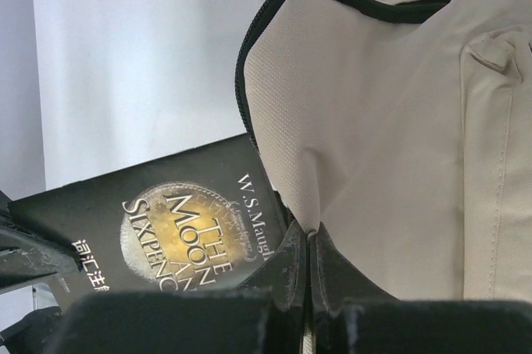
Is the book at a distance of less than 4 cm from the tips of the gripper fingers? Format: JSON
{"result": false}

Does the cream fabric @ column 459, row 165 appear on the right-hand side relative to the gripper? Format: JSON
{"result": true}

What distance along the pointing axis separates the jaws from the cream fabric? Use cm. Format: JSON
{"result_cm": 8.6}

